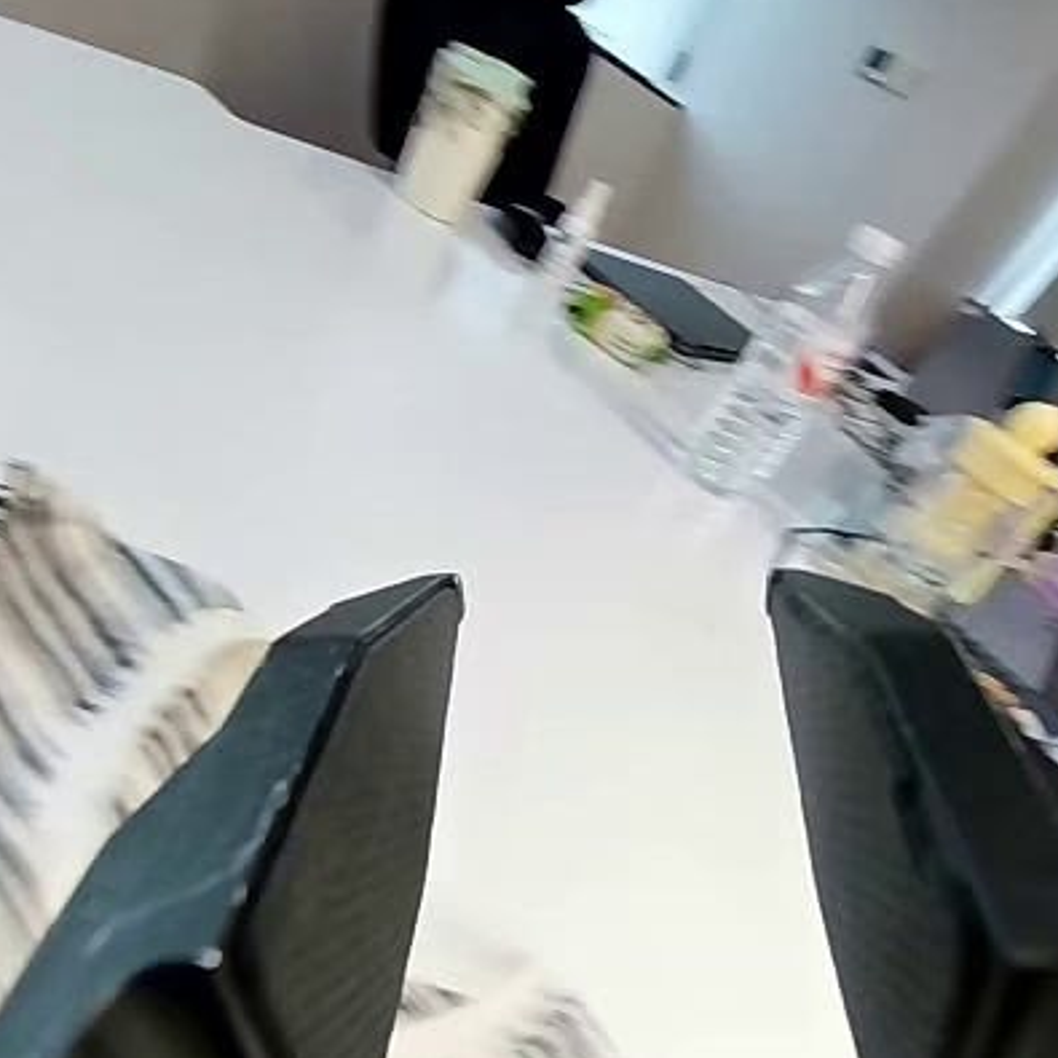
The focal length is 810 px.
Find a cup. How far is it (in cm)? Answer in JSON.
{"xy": [456, 124], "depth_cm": 77.0}
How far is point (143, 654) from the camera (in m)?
0.255
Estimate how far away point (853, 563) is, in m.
0.646
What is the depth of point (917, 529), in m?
0.606
